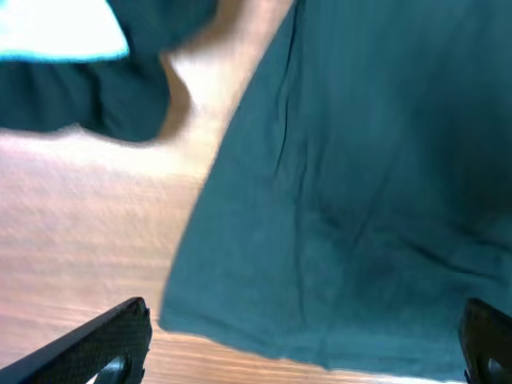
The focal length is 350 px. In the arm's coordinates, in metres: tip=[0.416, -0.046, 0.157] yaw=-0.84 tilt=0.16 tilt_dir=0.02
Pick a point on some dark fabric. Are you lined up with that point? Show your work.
Dark fabric: pixel (429, 181)
Going straight down, the gripper lands at: (282, 162)
Offset right in the image ≈ 0.115 m
Offset up in the image ≈ -0.018 m
Image right, in the arm's axes = (cos(yaw), sin(yaw)) = (cos(-0.84), sin(-0.84)) = (0.667, -0.745)
Image up, in the arm's axes = (-sin(yaw), cos(yaw)) = (0.745, 0.667)
Move = offset right × image right + offset up × image up = 0.115 × (0.667, -0.745) + (-0.018) × (0.745, 0.667) = (0.063, -0.098) m
New position = tip + move = (0.416, -0.046) + (0.063, -0.098) = (0.479, -0.144) m
Distance to move = √(0.063² + (-0.098)²) = 0.117 m
Lined up (within 0.02 m)? 0.117 ≥ 0.02, so no
